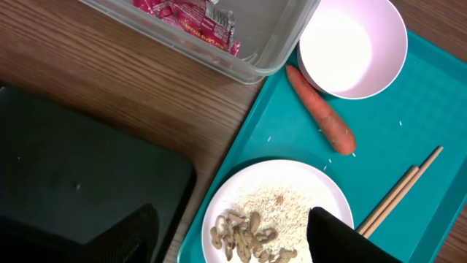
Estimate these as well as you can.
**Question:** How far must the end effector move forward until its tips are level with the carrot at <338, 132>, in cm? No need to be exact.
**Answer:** Approx. 18 cm

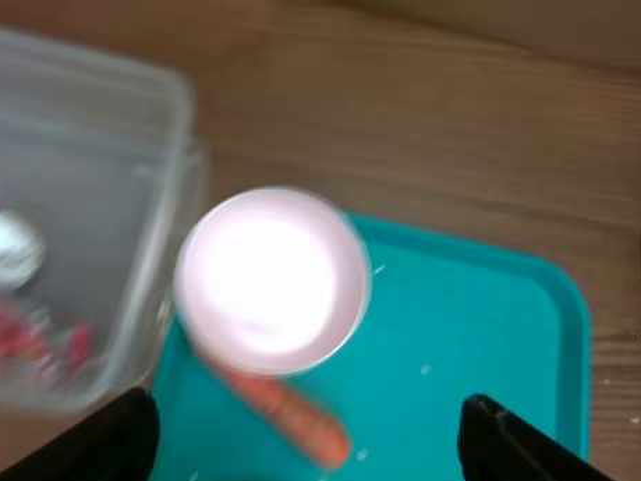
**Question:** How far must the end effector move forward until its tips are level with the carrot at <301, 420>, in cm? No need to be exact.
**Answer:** Approx. 14 cm

